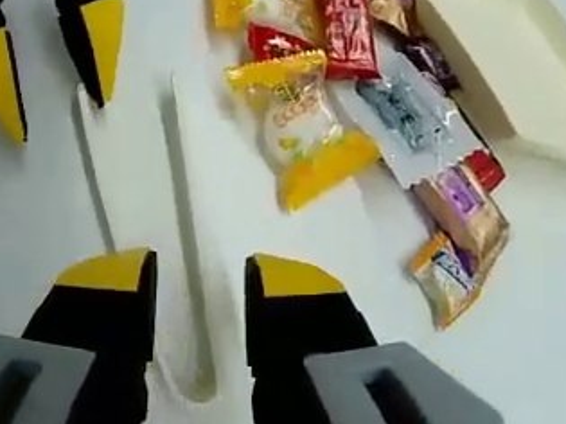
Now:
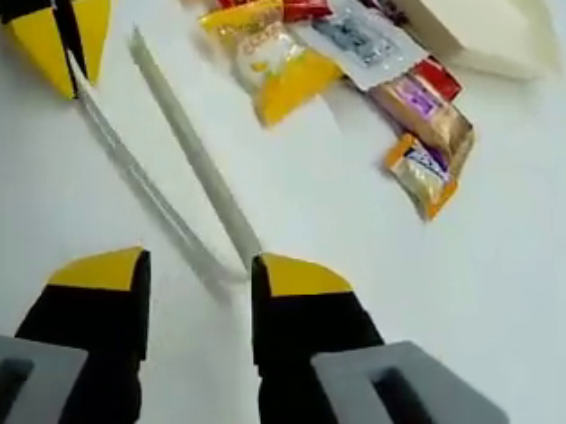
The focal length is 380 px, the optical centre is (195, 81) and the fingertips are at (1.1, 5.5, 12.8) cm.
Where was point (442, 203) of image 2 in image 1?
[460, 313]
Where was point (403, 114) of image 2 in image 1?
[440, 210]
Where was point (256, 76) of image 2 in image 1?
[283, 153]
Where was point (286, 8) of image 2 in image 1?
[329, 66]
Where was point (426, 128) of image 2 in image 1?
[461, 229]
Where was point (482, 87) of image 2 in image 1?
[524, 170]
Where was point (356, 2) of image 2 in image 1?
[408, 63]
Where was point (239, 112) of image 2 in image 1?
[259, 190]
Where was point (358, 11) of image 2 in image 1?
[409, 76]
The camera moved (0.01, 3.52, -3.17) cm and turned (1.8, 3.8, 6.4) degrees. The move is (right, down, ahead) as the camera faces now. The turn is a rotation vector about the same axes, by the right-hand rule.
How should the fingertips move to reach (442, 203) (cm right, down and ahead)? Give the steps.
In image 1: (460, 313)
Lens distortion: too large to triangulate
Depth ≈ 15.5 cm
Right of the camera ≈ 12.4 cm
Down from the camera ≈ 6.2 cm
From the fingertips = (right, down, depth) − fingertips = (12.4, 6.2, 15.5) − (1.1, 5.5, 12.8) = (11.3, 0.7, 2.7) cm
Between the fingers? no
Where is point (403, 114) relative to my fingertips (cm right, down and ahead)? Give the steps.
In image 1: (440, 210)
Lens distortion: too large to triangulate
Depth ≈ 18.4 cm
Right of the camera ≈ 11.3 cm
Down from the camera ≈ 1.8 cm
From the fingertips = (right, down, depth) − fingertips = (11.3, 1.8, 18.4) − (1.1, 5.5, 12.8) = (10.2, -3.7, 5.6) cm
Between the fingers? no
